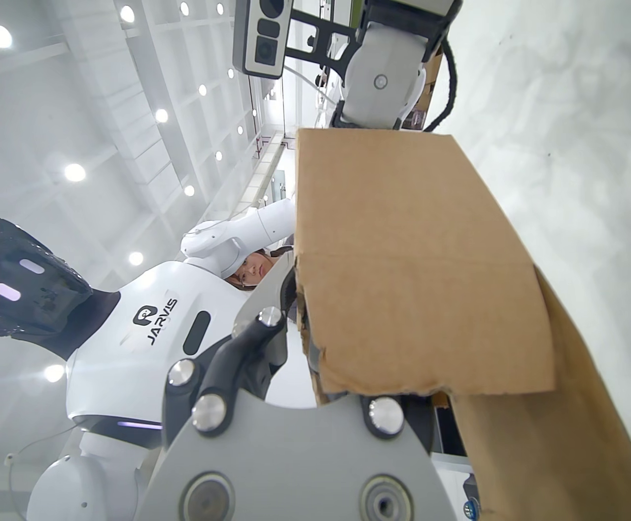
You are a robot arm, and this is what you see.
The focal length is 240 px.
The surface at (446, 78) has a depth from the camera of 0.401 metres.
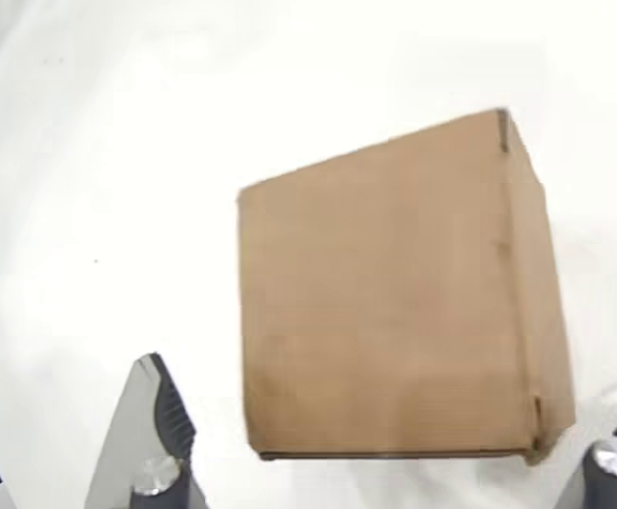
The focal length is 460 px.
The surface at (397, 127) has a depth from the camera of 0.223 metres.
